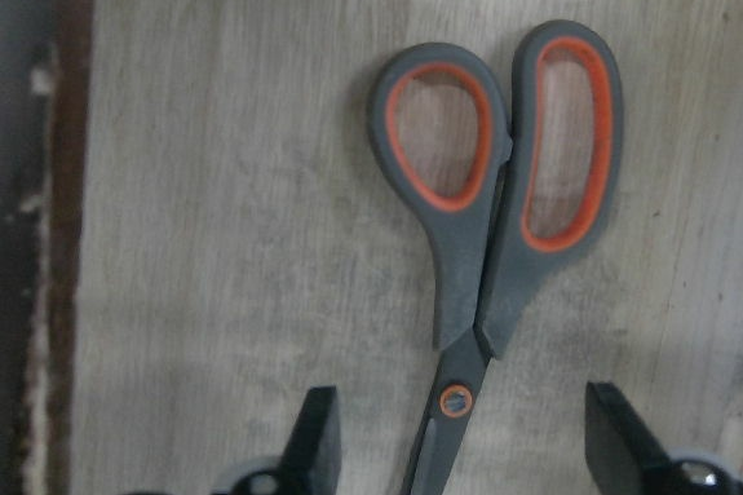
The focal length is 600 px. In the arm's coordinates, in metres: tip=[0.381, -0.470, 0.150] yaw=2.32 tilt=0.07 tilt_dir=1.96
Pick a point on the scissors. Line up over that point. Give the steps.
Scissors: at (489, 273)
Spot straight below the gripper: (448, 368)
Error right in the image ≈ 0.014 m
Error up in the image ≈ 0.031 m
Image right, in the arm's axes = (cos(yaw), sin(yaw)) = (cos(2.32), sin(2.32)) = (-0.681, 0.732)
Image up, in the arm's axes = (-sin(yaw), cos(yaw)) = (-0.732, -0.681)
Move = error right * image right + error up * image up = 0.014 * (-0.681, 0.732) + 0.031 * (-0.732, -0.681) = (-0.032, -0.011) m
Goal = tip + move = (0.381, -0.470) + (-0.032, -0.011) = (0.349, -0.481) m
Length of the move = sqrt((-0.032)^2 + (-0.011)^2) = 0.034 m
Already lined up (within 0.02 m)? 0.034 >= 0.02, so no
